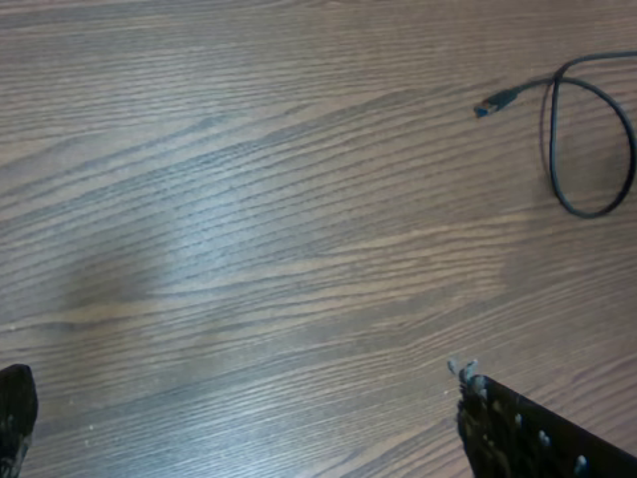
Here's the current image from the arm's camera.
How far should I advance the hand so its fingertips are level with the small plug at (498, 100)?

33.6 cm

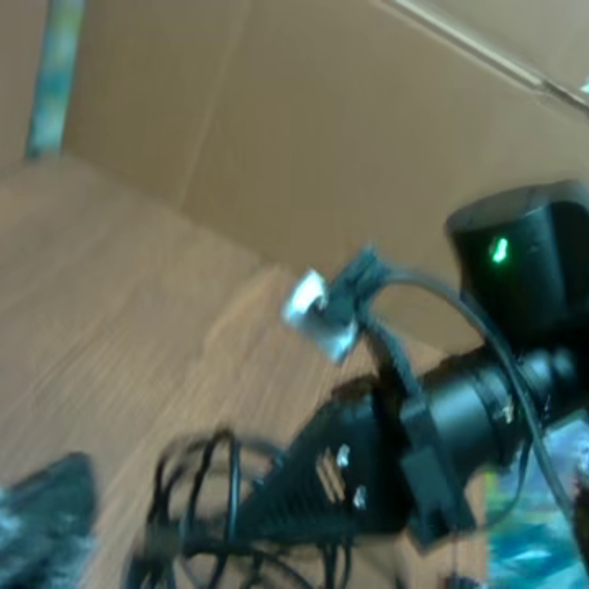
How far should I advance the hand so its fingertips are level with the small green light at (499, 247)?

15.7 cm

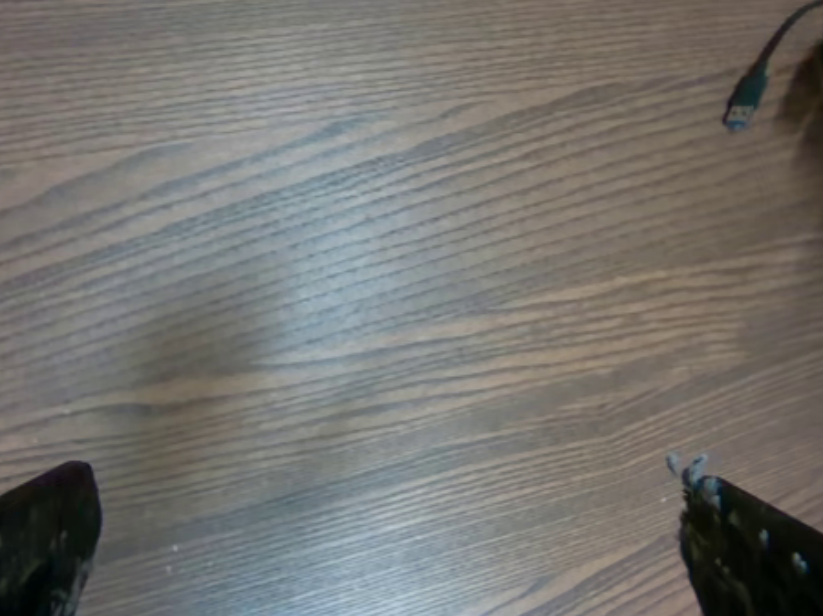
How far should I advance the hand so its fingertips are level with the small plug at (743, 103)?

33.5 cm

